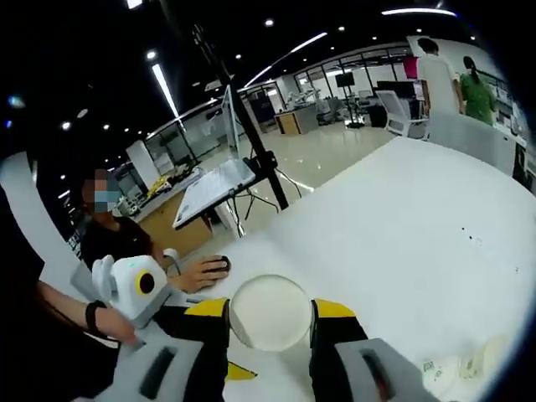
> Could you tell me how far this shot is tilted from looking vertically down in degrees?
About 61 deg
